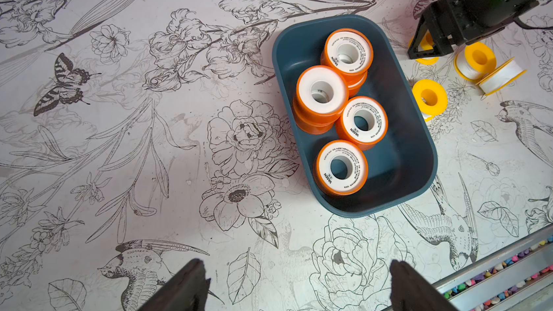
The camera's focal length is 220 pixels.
1. My fingers vs the yellow spool @ (425, 41): how far apart, left to right? No need to be exact.
right by 20 cm
2. I'm trying to aim at the orange spool @ (348, 52) — tell me the sideways and up/down shift. No need to be exact.
right by 7 cm, then up by 6 cm
3. With 10 cm more along my pointing direction, would I still be short of the yellow-flanged sealing tape spool @ (429, 93)? Write 1 for yes and 0 for no.
1
4. Which way must you shift to be aligned with the yellow-flanged sealing tape spool @ (429, 93): left or right?
right
5. Determine if the end effector, advanced 20 cm along its pointing direction, would still be short of the yellow spool @ (425, 41). Write 1 for yes and 0 for no.
1
6. what's the forward distance to the orange spool @ (348, 52) from the fingertips along the approach axis
No need to be exact.
approx. 29 cm
